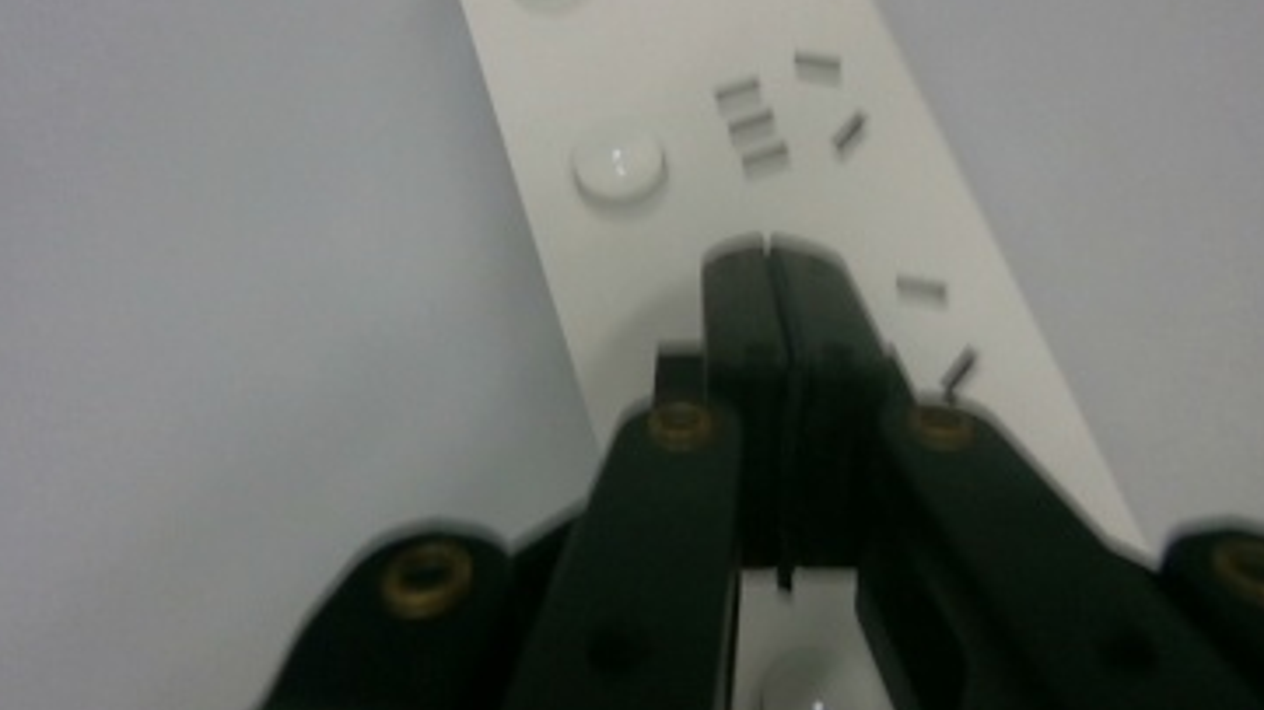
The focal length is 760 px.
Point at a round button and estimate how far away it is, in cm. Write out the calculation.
Pixel: (617, 166)
Edge pixels: (576, 175), (663, 162)
Size in pixels = √((663 - 576)² + (175 - 162)²) = 88 px
Real size ≈ 1.4 cm
Distance = focal length × real size / size in pixels = 760 × 1.4 / 88 = 12.1 cm
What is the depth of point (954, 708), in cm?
6.2
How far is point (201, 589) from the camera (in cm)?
13.4
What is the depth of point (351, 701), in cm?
5.0
